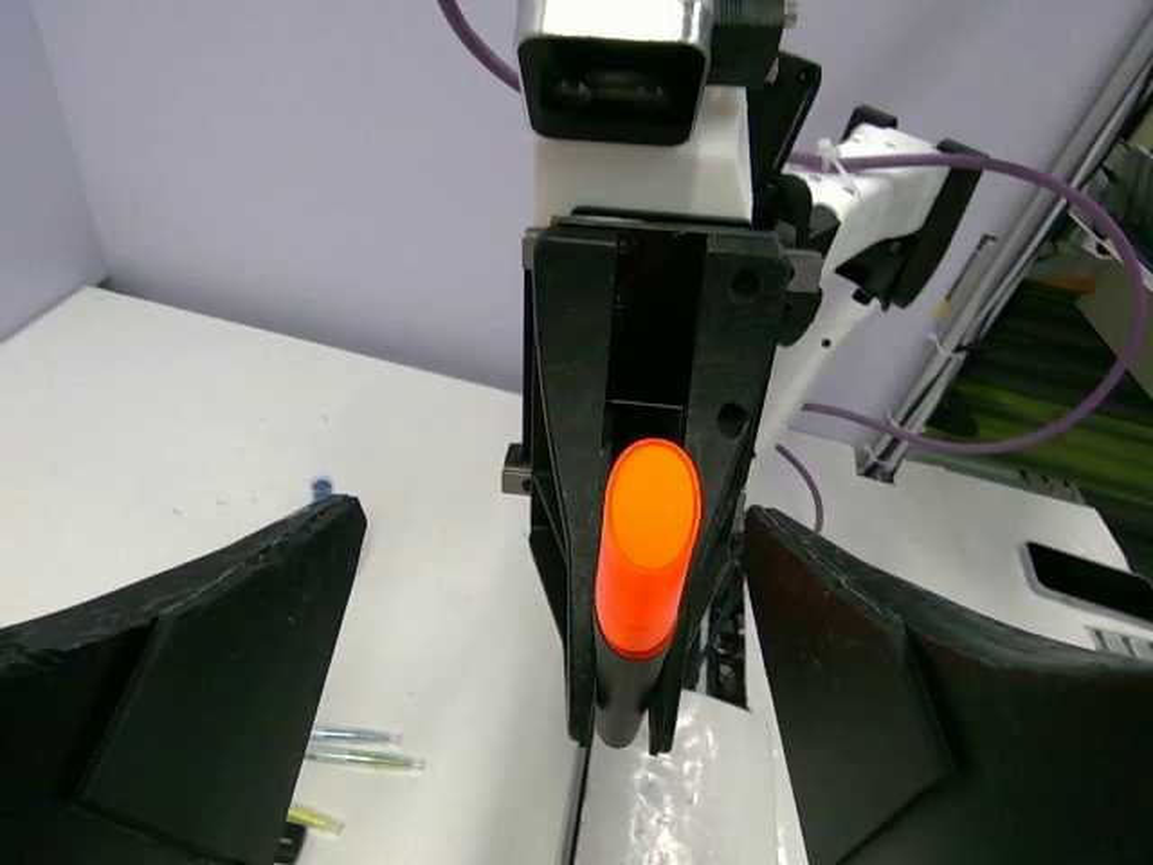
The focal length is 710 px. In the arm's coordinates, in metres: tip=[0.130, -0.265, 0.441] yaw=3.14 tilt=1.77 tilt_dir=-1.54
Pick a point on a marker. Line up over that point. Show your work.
Marker: pixel (651, 527)
Where the gripper would land: below the picture
Error right in the picture ≈ 0.014 m
Error up in the picture ≈ -0.025 m, after correcting for the viewing angle (in raw pixels, the point is above the landing spot)
Picture right, in the arm's axes = (cos(yaw), sin(yaw)) = (cos(3.14), sin(3.14)) = (-1.000, 0.002)
Picture up, in the arm's axes = (-sin(yaw), cos(yaw)) = (-0.002, -1.000)
Move = error right × picture right + error up × picture up = 0.014 × (-1.000, 0.002) + (-0.025) × (-0.002, -1.000) = (-0.014, 0.025) m
New position = tip + move = (0.130, -0.265) + (-0.014, 0.025) = (0.116, -0.240) m
Length of the move = √((-0.014)² + 0.025²) = 0.029 m
Lined up before the move (within 0.02 m)? 0.029 ≥ 0.02, so no
